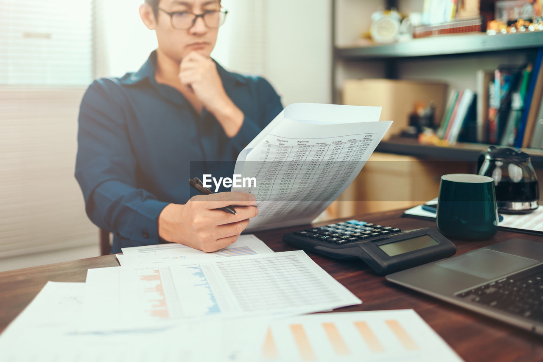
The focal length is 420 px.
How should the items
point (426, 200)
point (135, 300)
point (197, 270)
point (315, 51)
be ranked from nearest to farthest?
point (135, 300), point (197, 270), point (426, 200), point (315, 51)

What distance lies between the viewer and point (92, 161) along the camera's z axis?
4.01 ft

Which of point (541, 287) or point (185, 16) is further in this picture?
point (185, 16)

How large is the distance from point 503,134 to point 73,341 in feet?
6.50

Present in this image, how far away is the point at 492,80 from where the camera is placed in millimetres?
1960

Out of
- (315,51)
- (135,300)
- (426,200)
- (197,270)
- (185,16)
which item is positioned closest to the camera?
(135,300)

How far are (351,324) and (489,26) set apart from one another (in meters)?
1.90

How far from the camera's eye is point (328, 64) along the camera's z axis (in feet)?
8.47

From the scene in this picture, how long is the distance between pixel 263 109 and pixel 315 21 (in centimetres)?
103

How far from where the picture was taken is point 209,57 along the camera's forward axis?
1686mm

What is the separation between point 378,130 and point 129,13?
5.12 ft

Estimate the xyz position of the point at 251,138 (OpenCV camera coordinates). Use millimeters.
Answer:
(-76, -161, 1586)

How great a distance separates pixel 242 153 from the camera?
2.14ft

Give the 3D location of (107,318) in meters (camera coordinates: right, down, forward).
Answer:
(-0.19, 0.15, 0.47)

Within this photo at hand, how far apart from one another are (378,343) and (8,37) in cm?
184

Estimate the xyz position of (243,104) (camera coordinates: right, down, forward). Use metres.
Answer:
(-0.12, -0.31, 1.73)

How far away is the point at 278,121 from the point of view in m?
0.62

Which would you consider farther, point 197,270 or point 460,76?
point 460,76

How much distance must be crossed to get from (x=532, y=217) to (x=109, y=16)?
1.80 m

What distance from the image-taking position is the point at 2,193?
1713 mm

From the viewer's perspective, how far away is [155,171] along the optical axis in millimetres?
1475

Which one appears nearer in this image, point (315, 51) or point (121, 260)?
point (121, 260)

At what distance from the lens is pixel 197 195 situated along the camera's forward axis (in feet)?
2.48
